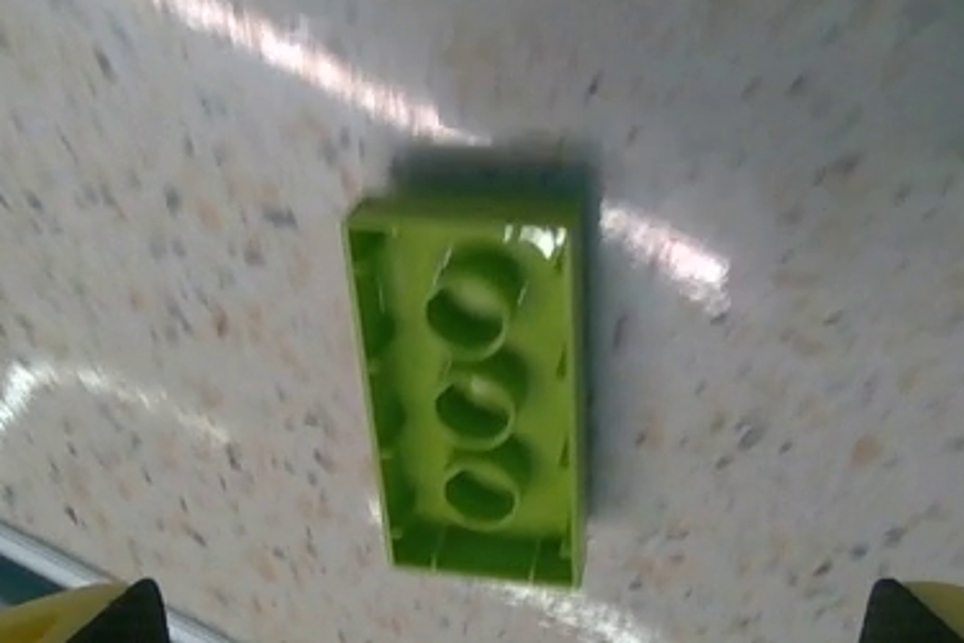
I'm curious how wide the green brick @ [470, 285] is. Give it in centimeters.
3.2 centimeters
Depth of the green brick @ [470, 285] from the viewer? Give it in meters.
0.138 meters
